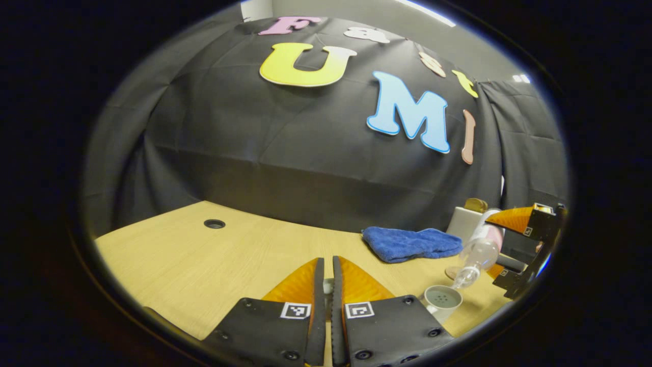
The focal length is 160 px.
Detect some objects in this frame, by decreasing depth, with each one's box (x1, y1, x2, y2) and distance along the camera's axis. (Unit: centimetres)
blue letter M: [367, 71, 450, 153], 48.6 cm
blue towel: [362, 227, 463, 263], 36.7 cm

